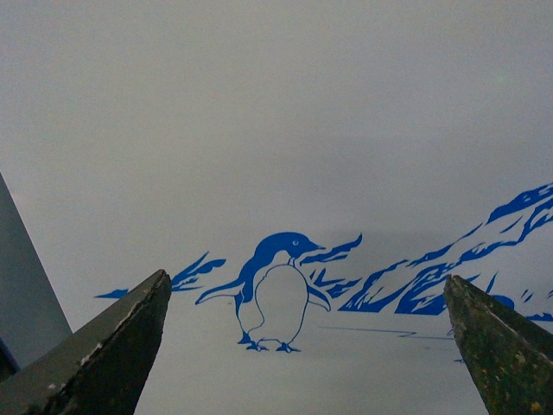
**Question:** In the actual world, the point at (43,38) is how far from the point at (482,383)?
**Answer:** That's roughly 9.8 inches.

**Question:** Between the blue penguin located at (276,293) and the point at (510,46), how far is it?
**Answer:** Roughly 8.2 inches.

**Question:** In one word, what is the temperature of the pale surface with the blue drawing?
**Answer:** Unknown

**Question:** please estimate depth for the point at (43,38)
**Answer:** The depth is 7.4 inches.

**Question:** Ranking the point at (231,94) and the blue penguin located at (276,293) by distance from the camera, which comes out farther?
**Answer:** That's the blue penguin located at (276,293).

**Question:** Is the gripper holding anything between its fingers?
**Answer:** No, nothing is held.

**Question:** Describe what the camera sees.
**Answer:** A plain, pale grey-white surface fills most of the view, with a blue drawing of a penguin and jagged, icy-looking shapes across its lower part. Two dark, speckled gripper fingers reach in from the bottom left and bottom right. A darker grey strip runs along the left edge.

